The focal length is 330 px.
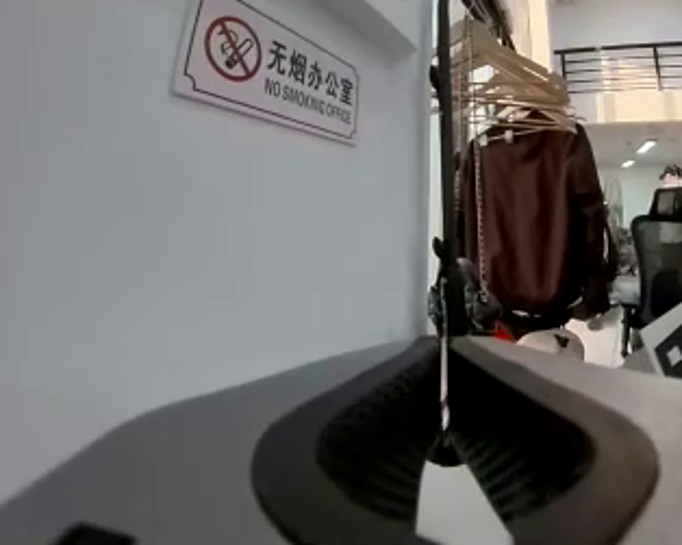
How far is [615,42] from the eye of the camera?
2.900m

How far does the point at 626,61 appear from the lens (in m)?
2.915

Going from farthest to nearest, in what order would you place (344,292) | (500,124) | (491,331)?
(500,124) > (491,331) > (344,292)

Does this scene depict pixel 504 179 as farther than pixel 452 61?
Yes

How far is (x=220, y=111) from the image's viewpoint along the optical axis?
0.288 meters

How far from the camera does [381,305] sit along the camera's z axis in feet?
1.687

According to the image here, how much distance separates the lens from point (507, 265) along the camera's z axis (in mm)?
1077

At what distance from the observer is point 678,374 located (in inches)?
4.80

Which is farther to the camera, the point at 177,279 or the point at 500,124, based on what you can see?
the point at 500,124

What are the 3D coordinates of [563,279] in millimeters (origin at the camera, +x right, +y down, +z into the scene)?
(712, 57, 926)

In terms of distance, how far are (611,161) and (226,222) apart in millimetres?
6256

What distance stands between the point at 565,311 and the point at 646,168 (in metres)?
5.189

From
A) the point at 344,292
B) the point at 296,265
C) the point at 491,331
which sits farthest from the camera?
the point at 491,331

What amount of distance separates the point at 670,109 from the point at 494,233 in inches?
186.74

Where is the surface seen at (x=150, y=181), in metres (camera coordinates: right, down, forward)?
(-0.157, -0.065, 0.258)

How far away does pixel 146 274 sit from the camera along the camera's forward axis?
10.59 inches

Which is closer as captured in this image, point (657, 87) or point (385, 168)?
point (385, 168)

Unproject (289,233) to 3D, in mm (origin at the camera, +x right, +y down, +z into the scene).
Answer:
(-58, -43, 377)

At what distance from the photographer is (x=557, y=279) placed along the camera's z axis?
93.5 cm

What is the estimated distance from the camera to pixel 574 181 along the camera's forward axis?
2.691 feet

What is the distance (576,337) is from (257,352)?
1.429 m

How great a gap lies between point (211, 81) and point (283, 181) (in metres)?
0.128

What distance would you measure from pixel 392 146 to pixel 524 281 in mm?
819
